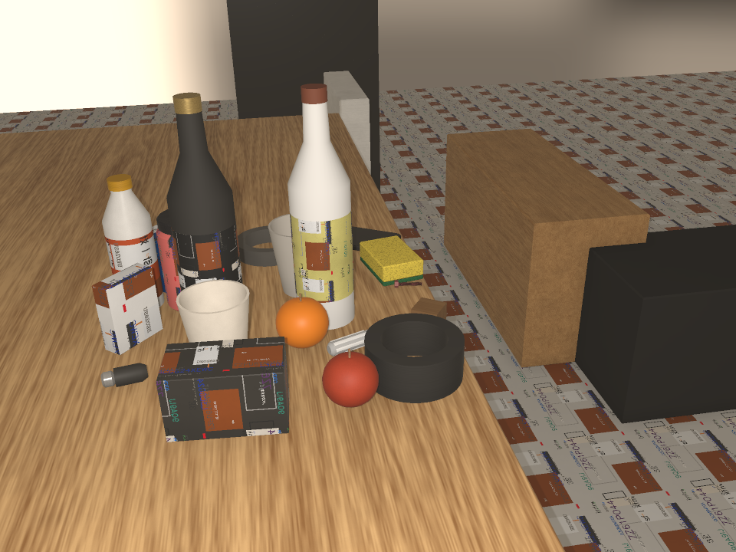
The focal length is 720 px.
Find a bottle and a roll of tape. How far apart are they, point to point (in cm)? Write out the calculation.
Bottle: pixel (321, 215), depth ≈ 85.3 cm
Roll of tape: pixel (415, 371), depth ≈ 76.4 cm
Offset in the image plane ≈ 20.3 cm
Depth offset = 85.3 − 76.4 = 8.9 cm
Distance = √(offset in the image plane² + depth offset²) = √(20.3² + 8.9²) = 22.2 cm
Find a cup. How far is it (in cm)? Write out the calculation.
Position in the image: (215, 301)
Edge pixels: (179, 312), (248, 308)
Span in the image = √((248 − 179)² + (312 − 308)²) = 69 px
Actual span ≈ 7.5 cm
Distance from the camera = focal length × actual span / span in the image = 720 × 7.5 / 69 = 78.3 cm
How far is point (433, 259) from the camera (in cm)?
276.9
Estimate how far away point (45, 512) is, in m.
0.650
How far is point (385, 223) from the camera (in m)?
1.235
